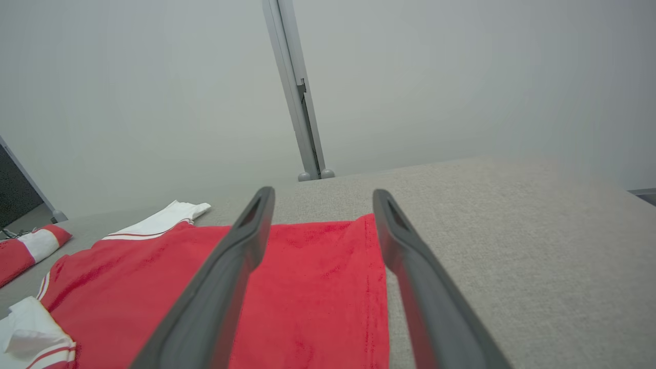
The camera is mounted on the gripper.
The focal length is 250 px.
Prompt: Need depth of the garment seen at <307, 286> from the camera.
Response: 23.3 cm

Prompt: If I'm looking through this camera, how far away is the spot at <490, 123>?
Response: 64.0 cm

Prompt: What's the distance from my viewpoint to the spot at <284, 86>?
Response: 64.1 cm

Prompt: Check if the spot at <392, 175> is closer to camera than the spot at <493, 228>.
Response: no

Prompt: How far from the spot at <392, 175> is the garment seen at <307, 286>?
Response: 24.4 cm

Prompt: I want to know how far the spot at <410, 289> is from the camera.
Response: 7.0 cm

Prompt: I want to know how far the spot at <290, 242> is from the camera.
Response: 28.4 cm

